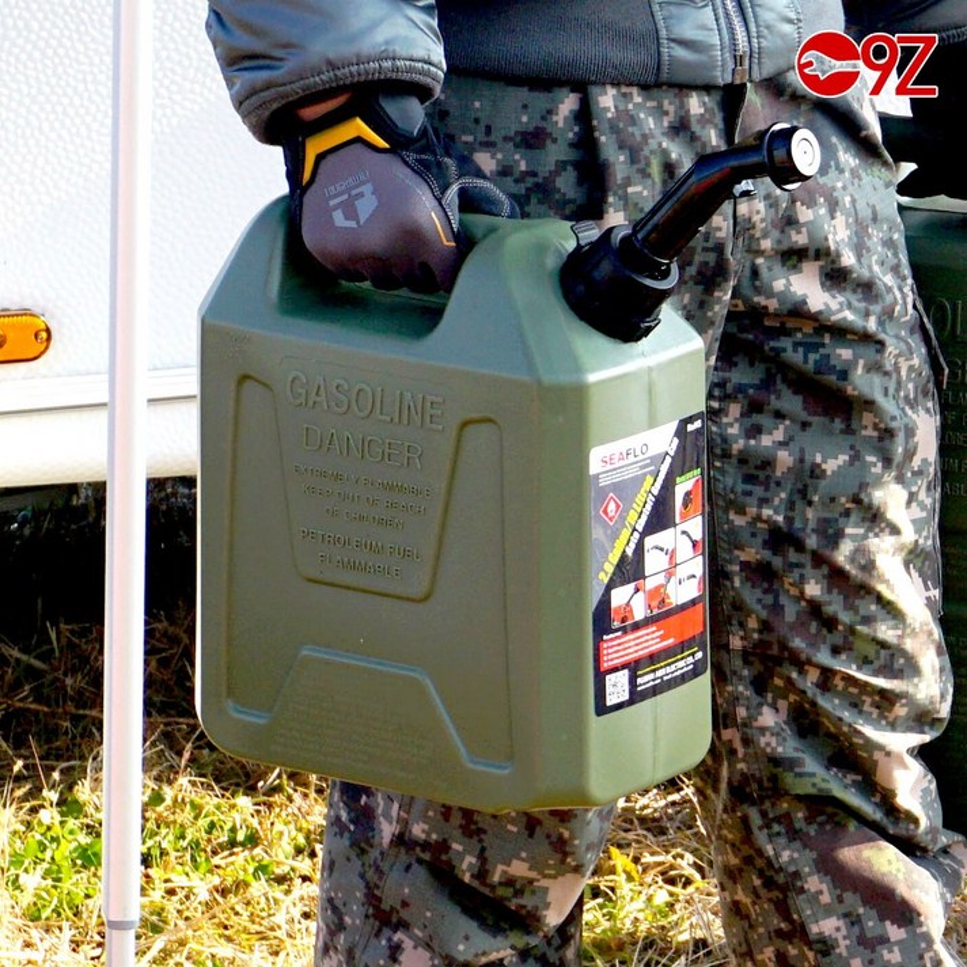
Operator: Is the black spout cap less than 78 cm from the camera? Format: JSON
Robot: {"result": false}
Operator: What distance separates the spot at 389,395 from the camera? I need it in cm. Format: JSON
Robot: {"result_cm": 162}
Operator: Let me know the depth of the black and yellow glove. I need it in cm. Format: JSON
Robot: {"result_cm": 162}
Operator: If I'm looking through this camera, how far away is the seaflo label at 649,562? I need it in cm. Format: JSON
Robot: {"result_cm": 163}
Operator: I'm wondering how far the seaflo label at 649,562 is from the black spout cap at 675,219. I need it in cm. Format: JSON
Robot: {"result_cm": 21}
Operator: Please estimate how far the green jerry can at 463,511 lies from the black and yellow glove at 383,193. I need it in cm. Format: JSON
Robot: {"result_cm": 19}
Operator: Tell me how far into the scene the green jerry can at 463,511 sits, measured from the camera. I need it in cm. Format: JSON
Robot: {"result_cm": 162}
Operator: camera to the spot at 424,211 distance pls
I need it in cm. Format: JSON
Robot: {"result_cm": 162}
